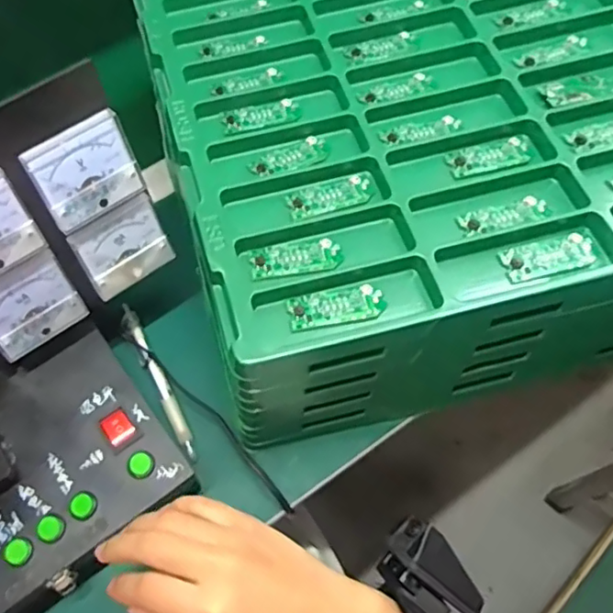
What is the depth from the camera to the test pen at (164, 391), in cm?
48.1
